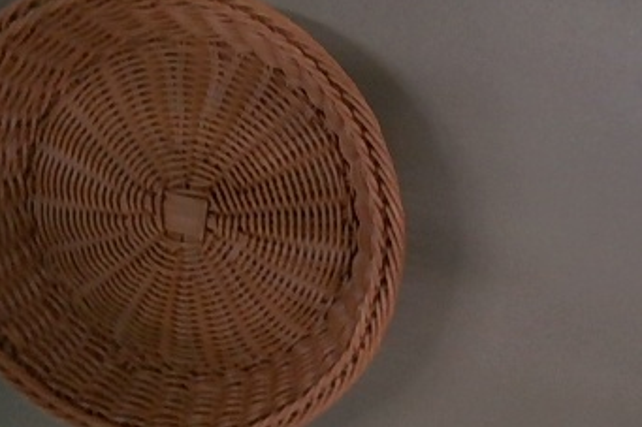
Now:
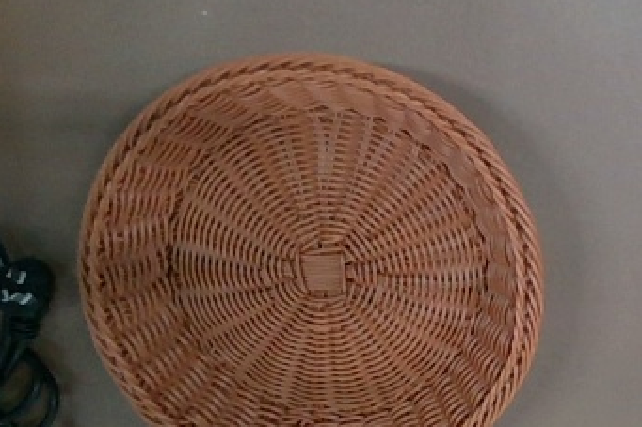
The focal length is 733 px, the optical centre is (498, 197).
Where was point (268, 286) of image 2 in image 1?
[124, 215]
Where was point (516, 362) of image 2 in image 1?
[352, 359]
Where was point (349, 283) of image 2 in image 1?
[207, 232]
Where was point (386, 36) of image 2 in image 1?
out of view
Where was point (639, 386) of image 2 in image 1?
[486, 418]
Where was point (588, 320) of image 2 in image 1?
[449, 336]
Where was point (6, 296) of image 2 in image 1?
out of view
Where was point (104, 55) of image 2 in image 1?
out of view
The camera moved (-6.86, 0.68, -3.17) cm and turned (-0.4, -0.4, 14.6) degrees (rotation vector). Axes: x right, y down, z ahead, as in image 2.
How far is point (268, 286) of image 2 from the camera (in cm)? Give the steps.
In image 1: (124, 215)
Lens distortion: small
With the camera's turn undone = (124, 215) rotated by (0.4, 0.4, -14.6) degrees = (146, 303)
Disparity in x = 146 - 268 = -122 px
Pixels from centre = 146 - 498 = -352 px
Depth = (focal length * move right - pixels from centre * move ahead) / disparity = (733 * (-6.86) - (-352) * (-3.17)) / (-122) = (-5028.38 - 1115.84) / (-122) = -6144.22 / (-122) = 50.4 cm
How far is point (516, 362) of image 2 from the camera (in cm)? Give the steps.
In image 1: (352, 359)
Lens distortion: small
With the camera's turn undone = (352, 359) rotated by (0.4, 0.4, -14.6) degrees = (402, 384)
Disparity in x = 402 - 516 = -114 px
Pixels from centre = 402 - 498 = -96 px
Depth = (focal length * move right - pixels from centre * move ahead) / disparity = (733 * (-6.86) - (-96) * (-3.17)) / (-114) = (-5028.38 - 304.32) / (-114) = -5332.7 / (-114) = 46.8 cm
